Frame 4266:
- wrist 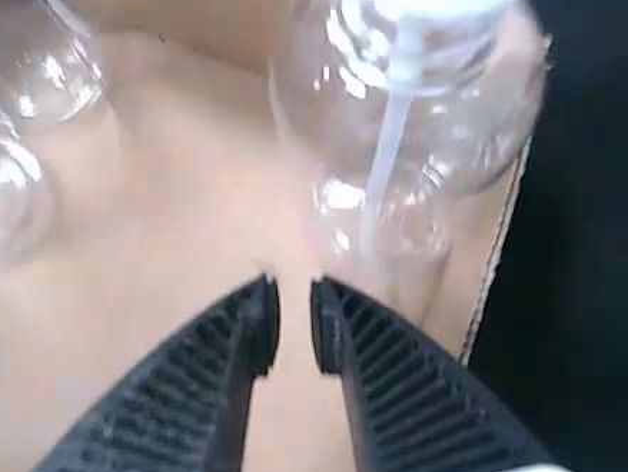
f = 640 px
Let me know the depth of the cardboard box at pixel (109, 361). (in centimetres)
about 17.4 cm
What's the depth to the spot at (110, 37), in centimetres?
about 19.7 cm
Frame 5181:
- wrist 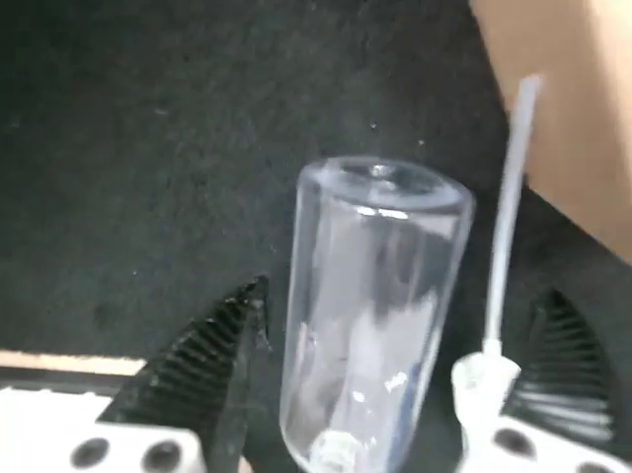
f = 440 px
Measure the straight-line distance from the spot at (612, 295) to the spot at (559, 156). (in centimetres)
about 7.1 cm
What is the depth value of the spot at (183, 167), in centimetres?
about 12.4 cm
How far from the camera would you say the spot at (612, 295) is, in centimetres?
about 14.5 cm
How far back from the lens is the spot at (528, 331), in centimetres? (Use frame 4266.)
about 16.6 cm
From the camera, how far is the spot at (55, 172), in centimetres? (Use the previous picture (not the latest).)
about 18.7 cm
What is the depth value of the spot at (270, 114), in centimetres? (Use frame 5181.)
about 11.9 cm
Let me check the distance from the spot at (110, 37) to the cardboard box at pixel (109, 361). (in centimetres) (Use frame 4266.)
about 9.5 cm
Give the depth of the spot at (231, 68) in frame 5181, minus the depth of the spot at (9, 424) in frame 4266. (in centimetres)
-5.7 cm
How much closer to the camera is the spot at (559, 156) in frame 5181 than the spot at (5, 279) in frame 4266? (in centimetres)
8.1 cm
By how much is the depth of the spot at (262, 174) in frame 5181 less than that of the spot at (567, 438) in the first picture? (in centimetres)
3.3 cm
